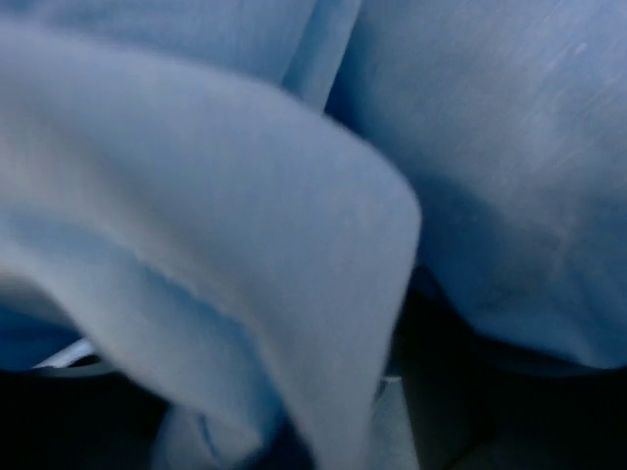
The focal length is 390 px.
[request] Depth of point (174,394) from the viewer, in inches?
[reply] 2.7in
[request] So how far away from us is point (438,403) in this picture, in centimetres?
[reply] 9.3cm
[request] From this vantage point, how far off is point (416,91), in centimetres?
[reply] 9.3cm
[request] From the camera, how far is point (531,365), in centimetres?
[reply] 6.6cm
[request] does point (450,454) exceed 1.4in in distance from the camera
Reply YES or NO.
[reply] YES
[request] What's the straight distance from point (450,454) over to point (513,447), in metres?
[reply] 0.028m
